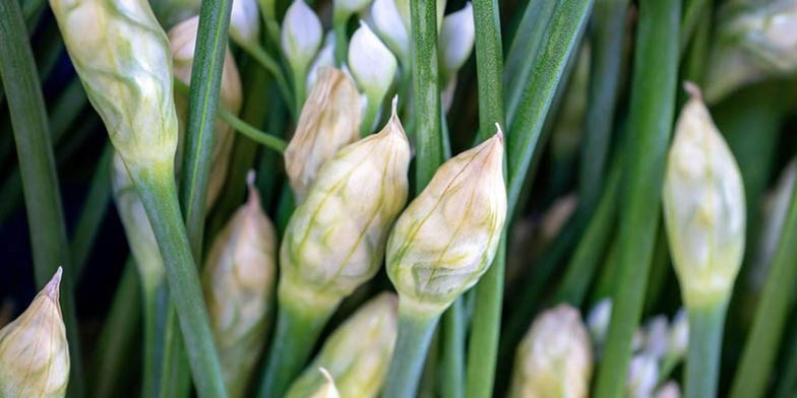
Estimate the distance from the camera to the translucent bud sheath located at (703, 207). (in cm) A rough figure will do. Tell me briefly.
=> 17 cm.
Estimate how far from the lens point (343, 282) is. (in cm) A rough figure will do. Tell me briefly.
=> That's 15 cm.
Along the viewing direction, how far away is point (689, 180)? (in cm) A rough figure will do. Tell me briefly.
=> About 16 cm.
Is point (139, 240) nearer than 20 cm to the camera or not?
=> yes
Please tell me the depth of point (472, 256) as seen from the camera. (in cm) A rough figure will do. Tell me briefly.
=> Estimated at 14 cm.
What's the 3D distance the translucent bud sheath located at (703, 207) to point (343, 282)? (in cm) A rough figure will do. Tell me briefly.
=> Close to 4 cm.
